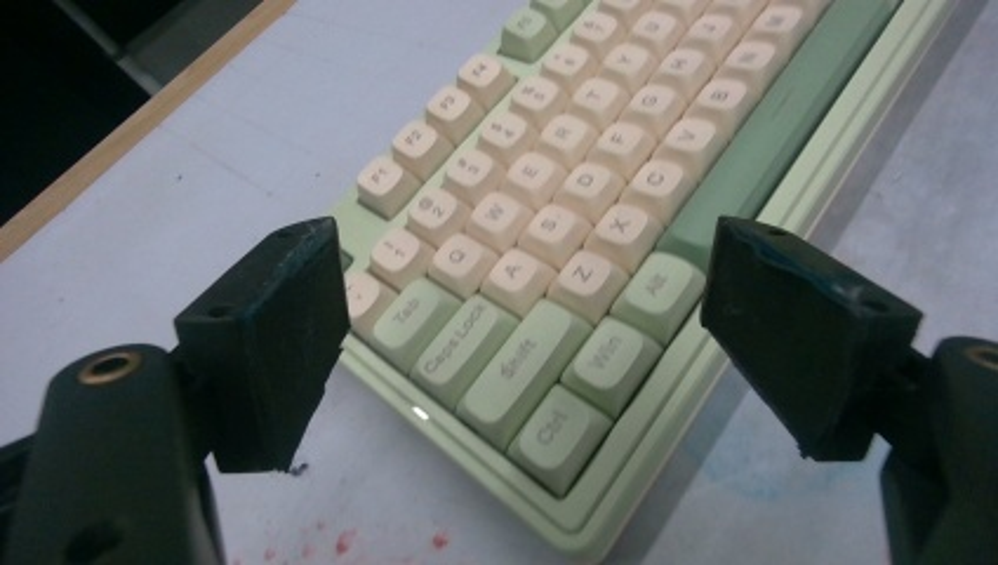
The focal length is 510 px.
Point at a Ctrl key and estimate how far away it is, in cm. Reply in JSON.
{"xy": [566, 429], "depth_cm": 12.3}
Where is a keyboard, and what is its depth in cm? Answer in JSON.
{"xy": [646, 116], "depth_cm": 16.5}
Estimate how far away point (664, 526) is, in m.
0.131
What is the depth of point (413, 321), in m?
0.151
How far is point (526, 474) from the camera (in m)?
0.128
